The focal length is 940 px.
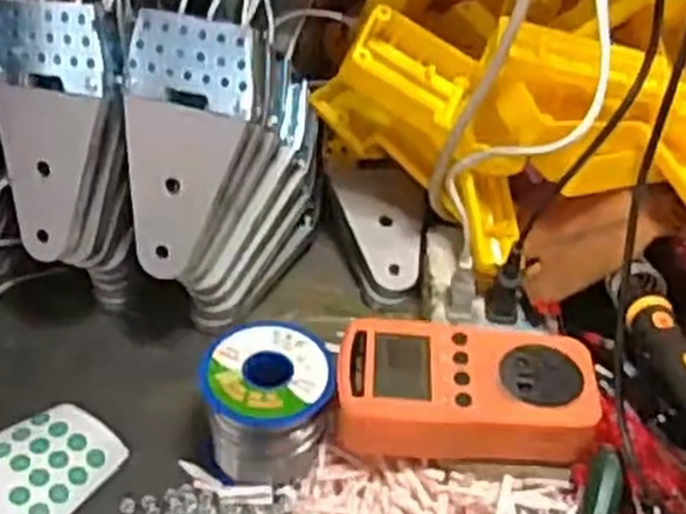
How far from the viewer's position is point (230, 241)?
540 mm

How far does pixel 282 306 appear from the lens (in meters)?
0.591

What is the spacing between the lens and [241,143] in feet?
1.599

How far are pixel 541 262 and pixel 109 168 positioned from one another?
255 millimetres

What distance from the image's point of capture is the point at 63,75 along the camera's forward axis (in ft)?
1.577

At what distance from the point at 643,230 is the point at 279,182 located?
0.211 m

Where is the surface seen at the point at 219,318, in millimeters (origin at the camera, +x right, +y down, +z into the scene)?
(-73, 36, 555)

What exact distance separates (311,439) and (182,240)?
125 mm

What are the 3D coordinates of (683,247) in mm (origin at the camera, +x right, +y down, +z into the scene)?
(198, -6, 544)

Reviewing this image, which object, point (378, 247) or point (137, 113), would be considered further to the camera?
point (378, 247)

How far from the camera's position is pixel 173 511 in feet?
1.540

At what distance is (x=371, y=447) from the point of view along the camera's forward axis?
1.483 ft

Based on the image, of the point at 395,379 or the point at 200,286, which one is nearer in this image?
the point at 395,379

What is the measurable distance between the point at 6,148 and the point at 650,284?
0.364 metres

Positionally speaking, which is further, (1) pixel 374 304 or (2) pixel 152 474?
(1) pixel 374 304

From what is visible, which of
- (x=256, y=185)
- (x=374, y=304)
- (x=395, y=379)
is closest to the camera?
(x=395, y=379)

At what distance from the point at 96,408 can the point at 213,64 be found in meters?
0.197

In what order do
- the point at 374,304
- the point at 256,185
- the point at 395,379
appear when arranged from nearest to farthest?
the point at 395,379 < the point at 256,185 < the point at 374,304

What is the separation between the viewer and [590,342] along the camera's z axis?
0.501 metres

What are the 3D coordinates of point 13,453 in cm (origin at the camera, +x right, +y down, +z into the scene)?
(-16.6, 9.9, 47.5)

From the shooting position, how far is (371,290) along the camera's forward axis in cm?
59.4

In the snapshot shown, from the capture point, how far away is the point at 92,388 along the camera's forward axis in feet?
1.723
